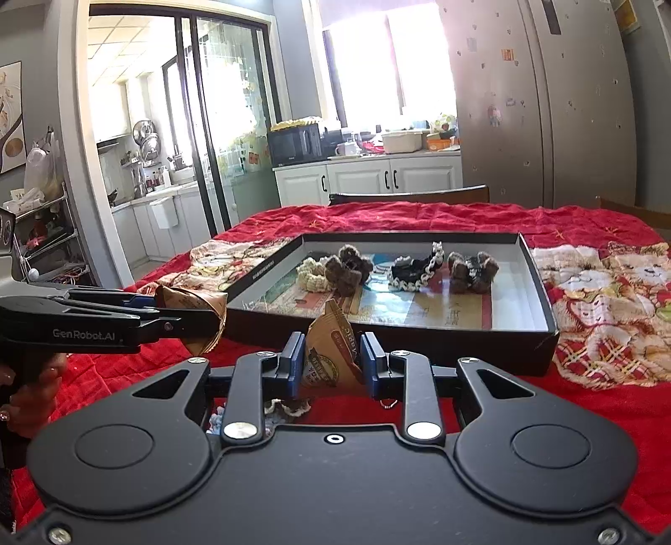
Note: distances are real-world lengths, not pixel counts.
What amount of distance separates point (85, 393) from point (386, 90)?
2419 mm

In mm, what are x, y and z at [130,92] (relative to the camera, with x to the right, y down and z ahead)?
(-2616, -2206, 2942)

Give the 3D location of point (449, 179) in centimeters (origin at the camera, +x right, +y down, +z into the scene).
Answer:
(67.2, -49.1, 168.6)

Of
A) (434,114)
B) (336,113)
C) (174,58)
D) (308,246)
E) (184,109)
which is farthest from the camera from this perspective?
(174,58)

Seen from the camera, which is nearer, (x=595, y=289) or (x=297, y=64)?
(x=595, y=289)

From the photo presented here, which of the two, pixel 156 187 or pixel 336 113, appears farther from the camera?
pixel 156 187

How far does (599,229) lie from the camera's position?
39.5 centimetres

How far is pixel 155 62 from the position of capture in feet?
8.951

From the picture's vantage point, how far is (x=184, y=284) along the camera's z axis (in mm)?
463

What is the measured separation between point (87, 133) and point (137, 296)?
1474mm

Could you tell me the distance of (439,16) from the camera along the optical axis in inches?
40.33

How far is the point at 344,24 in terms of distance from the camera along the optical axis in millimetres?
1945

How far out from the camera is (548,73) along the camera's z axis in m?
0.921

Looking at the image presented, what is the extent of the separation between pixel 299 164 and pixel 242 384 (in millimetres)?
2173

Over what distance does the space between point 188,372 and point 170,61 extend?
4199 millimetres

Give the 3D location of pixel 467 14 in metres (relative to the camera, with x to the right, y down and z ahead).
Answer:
(0.599, -1.115, 0.962)

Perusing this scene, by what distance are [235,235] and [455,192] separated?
55.7 cm

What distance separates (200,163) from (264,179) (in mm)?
608

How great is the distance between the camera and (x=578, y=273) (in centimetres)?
30.2

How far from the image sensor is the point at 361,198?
89.2cm

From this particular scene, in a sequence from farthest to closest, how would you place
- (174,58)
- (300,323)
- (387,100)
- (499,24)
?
(174,58), (387,100), (499,24), (300,323)

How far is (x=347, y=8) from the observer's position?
184.9 centimetres

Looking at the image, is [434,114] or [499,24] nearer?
[499,24]
